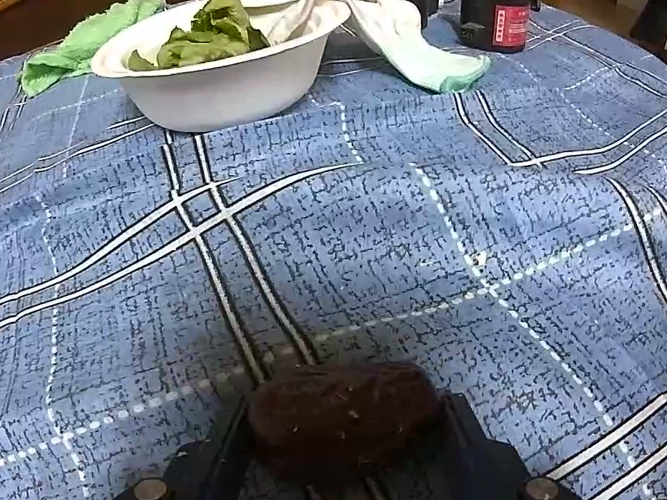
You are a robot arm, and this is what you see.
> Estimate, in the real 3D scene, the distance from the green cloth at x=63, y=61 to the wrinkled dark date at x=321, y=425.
About 15.8 in.
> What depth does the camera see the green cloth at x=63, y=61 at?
About 11.8 in.
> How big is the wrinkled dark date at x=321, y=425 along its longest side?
About 1.8 in.
